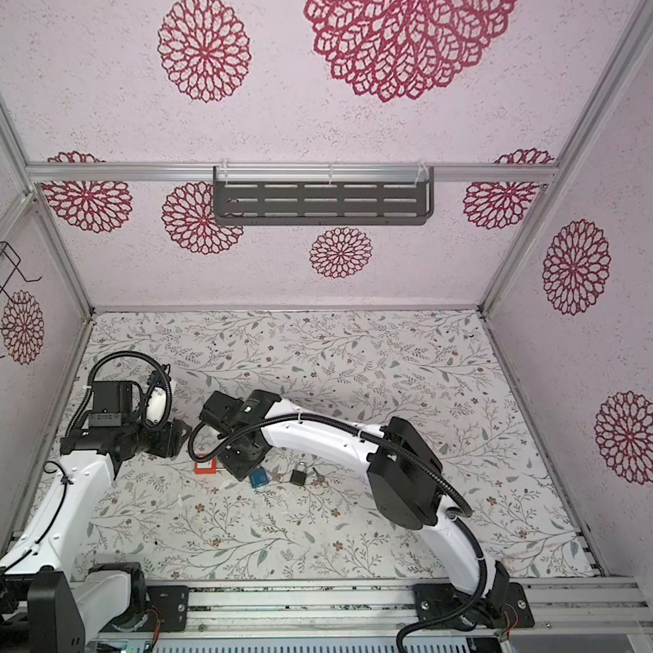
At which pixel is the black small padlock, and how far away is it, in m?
(299, 478), 0.915 m
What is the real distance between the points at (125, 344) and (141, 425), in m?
0.493
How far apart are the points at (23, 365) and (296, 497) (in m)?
0.685
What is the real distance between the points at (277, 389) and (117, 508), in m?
0.449
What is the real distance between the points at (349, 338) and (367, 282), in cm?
18.3
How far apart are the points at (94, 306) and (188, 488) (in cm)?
66.8
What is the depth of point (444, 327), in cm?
120.0
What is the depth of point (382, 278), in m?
1.213
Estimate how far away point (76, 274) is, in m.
1.168
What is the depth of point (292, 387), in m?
1.072
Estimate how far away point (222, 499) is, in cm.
88.8
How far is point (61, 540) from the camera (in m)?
0.451
